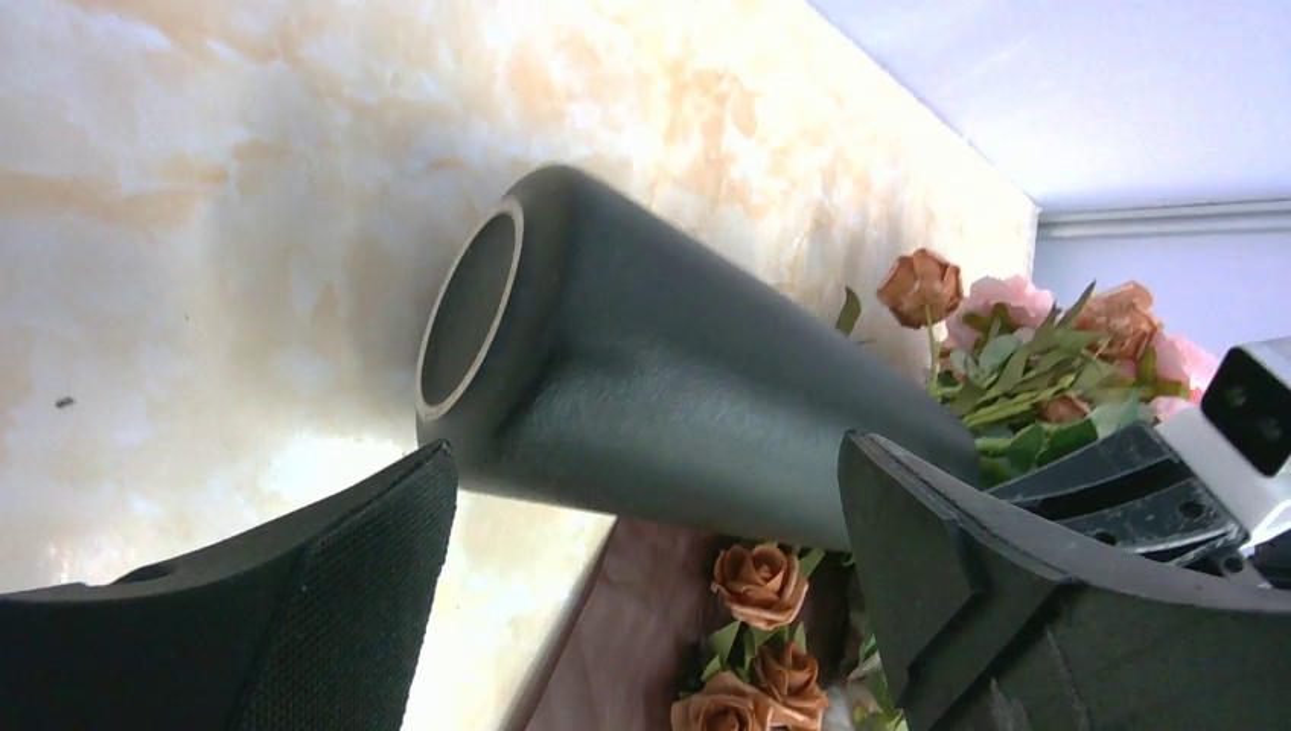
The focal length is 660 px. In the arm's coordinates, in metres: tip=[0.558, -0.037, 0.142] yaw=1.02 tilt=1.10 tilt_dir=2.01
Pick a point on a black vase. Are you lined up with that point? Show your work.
Black vase: pixel (638, 389)
Going straight down, the gripper lands at: (585, 440)
Gap right in the image ~ 0.011 m
Gap up in the image ~ 0.013 m
Image right, in the arm's axes = (cos(yaw), sin(yaw)) = (cos(1.02), sin(1.02)) = (0.523, 0.852)
Image up, in the arm's axes = (-sin(yaw), cos(yaw)) = (-0.852, 0.523)
Move = gap right * image right + gap up * image up = 0.011 * (0.523, 0.852) + 0.013 * (-0.852, 0.523) = (-0.005, 0.016) m
Target = tip + move = (0.558, -0.037) + (-0.005, 0.016) = (0.553, -0.021) m
Length of the move = sqrt((-0.005)**2 + 0.016**2) = 0.017 m
Lined up (within 0.02 m)? 0.017 < 0.02, so yes
